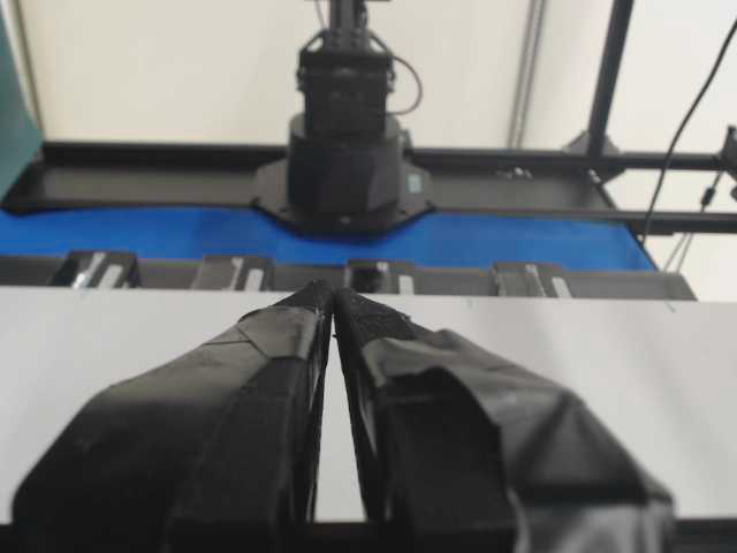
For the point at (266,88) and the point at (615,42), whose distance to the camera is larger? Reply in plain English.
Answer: Of the pair the point at (266,88) and the point at (615,42), the one farther out is the point at (266,88).
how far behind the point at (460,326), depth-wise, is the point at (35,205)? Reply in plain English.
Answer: The distance from the camera to the point at (35,205) exceeds that to the point at (460,326) by 374 mm.
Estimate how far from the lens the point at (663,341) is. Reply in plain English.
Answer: The point at (663,341) lies at roughly 354 mm from the camera.
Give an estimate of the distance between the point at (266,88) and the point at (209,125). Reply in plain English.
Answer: Straight-line distance, the point at (266,88) to the point at (209,125): 134 mm.
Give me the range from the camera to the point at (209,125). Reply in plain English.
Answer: The camera depth at the point at (209,125) is 1381 mm.
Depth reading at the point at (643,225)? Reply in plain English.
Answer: The photo places the point at (643,225) at a depth of 760 mm.
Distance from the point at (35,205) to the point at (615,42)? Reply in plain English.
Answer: Straight-line distance, the point at (615,42) to the point at (35,205): 653 mm.
